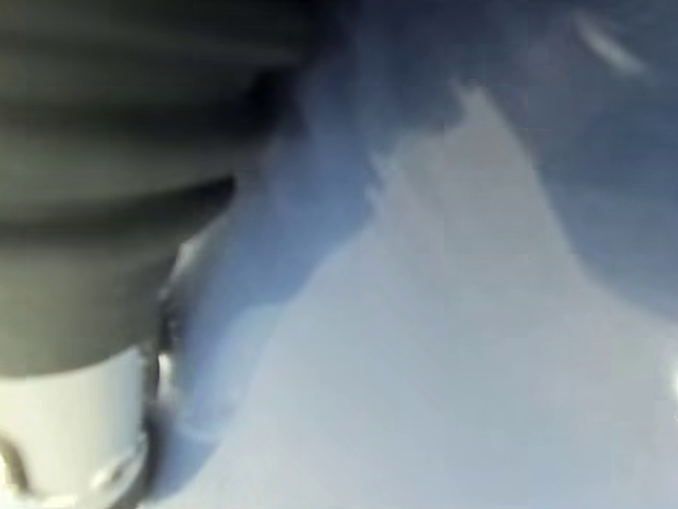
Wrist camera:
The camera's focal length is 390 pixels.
Input: Depth estimate for the point at <5, 21>, please. Use centimetres. Tell me briefly.
Output: Maybe 8.1cm.
Input: Depth estimate for the point at <47, 21>, please. Use centimetres. Tell me briefly.
Output: Maybe 8.6cm.
Input: Depth estimate for the point at <122, 30>, please. Use centimetres. Tell me briefly.
Output: Maybe 9.7cm.
Input: Depth estimate for the point at <41, 67>, please. Use centimetres. Tell me briefly.
Output: Maybe 9.2cm.
Input: Depth estimate for the point at <63, 456>, please. Use centimetres. Tell me briefly.
Output: Maybe 18.7cm.
Input: Depth estimate for the point at <123, 416>, please. Use centimetres. Tell me briefly.
Output: Maybe 19.3cm.
Input: the depth at the point at <94, 391>, in centimetres? Tell me briefly.
Output: 17.2cm from the camera.
